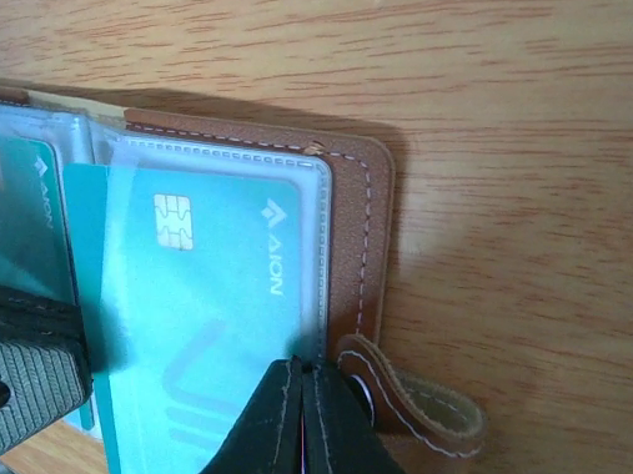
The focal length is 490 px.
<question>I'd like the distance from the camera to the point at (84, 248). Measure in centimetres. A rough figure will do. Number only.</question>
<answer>11</answer>
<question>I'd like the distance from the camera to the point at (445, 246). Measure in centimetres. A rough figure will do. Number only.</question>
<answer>8</answer>
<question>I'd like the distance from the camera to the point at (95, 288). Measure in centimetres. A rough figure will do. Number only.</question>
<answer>11</answer>
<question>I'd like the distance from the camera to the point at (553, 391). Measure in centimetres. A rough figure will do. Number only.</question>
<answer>8</answer>
